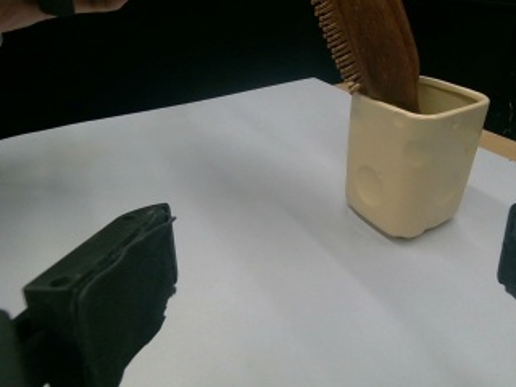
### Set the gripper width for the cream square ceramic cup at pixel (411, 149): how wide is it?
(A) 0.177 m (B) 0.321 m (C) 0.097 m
(C)

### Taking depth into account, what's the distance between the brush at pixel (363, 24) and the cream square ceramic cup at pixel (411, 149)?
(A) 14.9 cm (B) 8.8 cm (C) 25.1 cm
(B)

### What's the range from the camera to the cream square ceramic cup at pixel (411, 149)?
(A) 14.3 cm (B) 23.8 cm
(B)

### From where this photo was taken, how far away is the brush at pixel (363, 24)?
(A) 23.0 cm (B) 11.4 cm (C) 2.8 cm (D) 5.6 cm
(A)

